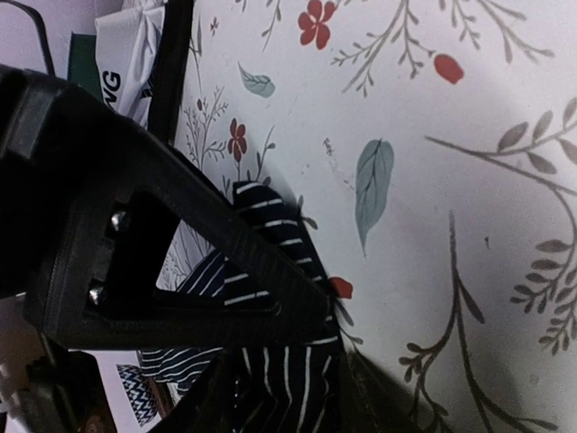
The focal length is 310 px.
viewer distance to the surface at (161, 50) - 6in
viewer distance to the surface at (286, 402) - 4in
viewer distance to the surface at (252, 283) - 3in
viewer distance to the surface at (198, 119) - 6in
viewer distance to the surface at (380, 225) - 3in
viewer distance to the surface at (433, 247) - 3in
